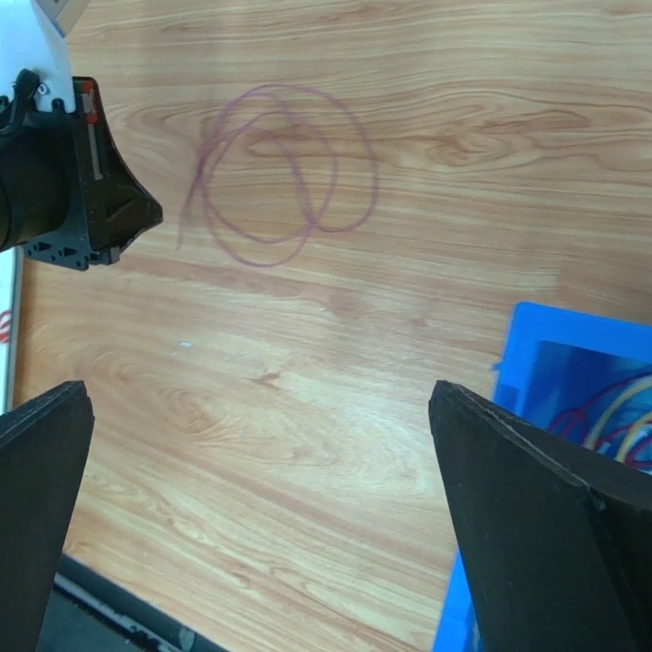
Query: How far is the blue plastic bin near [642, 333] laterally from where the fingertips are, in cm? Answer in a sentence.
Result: The sideways correction needed to align the end effector with the blue plastic bin near [642, 333] is 12.5 cm to the right.
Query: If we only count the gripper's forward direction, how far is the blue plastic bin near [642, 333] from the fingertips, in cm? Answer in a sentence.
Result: The forward offset of the blue plastic bin near [642, 333] from the gripper's fingertips along the gripper's pointing direction is 3.7 cm.
